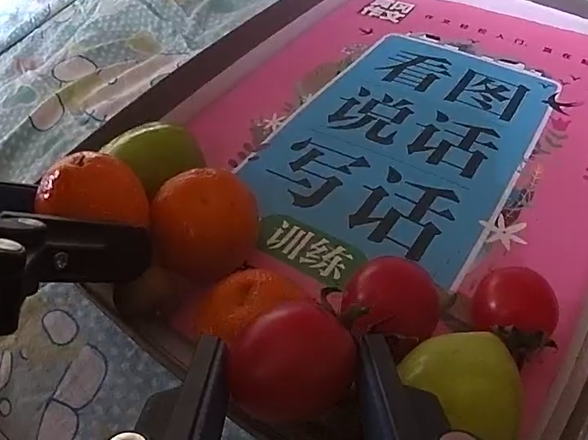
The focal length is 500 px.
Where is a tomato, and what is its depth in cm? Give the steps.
Pixel: (293, 358)
Endpoints: (244, 408), (340, 322)
Size in pixels = sqrt((340 - 244)^2 + (408 - 322)^2) = 129 px
Physical size ≈ 3.0 cm
Depth = focal length * physical size / size in pixels = 500 * 3.0 / 129 = 11.6 cm
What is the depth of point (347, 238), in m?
0.193
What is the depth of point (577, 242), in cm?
17.6
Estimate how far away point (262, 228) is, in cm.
20.3
